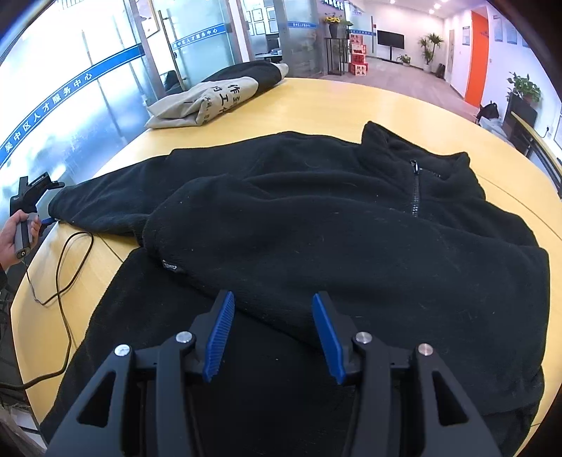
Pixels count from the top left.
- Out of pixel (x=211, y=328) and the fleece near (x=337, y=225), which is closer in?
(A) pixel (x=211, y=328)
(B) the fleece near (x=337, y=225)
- A
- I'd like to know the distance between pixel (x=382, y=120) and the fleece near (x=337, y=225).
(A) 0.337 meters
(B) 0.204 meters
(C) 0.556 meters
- A
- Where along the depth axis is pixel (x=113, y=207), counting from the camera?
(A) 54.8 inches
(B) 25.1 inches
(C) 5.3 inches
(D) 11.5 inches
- D
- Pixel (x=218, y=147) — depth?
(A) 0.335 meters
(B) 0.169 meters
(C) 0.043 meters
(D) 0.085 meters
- A
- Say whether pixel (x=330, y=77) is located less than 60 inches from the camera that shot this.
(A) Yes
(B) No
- B
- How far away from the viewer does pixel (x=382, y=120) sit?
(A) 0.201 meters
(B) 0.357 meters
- B
